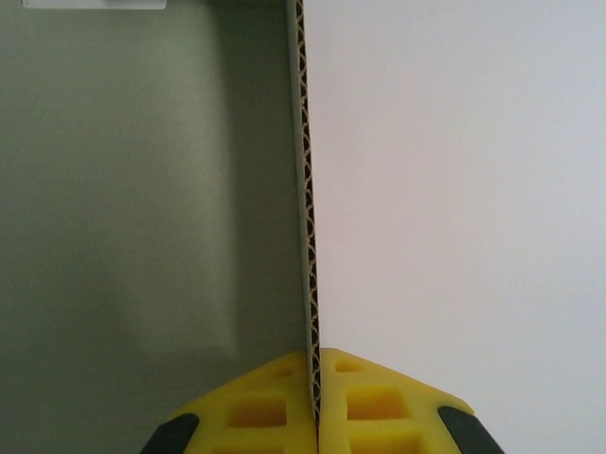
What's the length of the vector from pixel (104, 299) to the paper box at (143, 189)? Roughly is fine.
0.03 m.

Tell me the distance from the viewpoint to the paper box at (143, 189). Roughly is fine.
0.09 m.

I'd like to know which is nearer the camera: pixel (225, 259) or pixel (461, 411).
Pixel (461, 411).

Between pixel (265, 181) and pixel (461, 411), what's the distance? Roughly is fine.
0.07 m.

